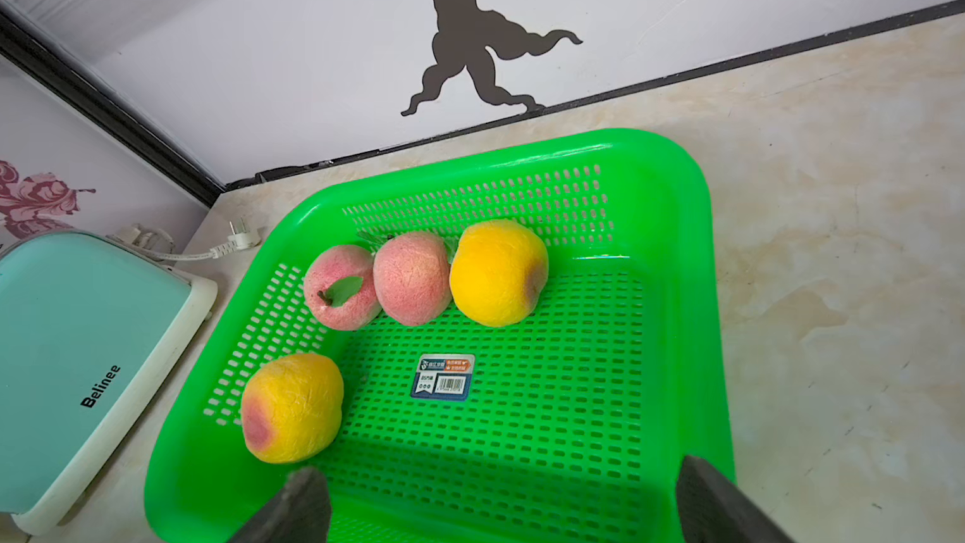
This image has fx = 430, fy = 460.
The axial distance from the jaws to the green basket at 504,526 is 10.7 cm.
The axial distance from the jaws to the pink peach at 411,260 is 23.7 cm.
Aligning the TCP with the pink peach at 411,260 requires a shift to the left.
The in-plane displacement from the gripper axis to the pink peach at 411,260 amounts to 7.5 cm to the left and 7.3 cm down.
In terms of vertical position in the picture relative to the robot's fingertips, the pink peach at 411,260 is further up.
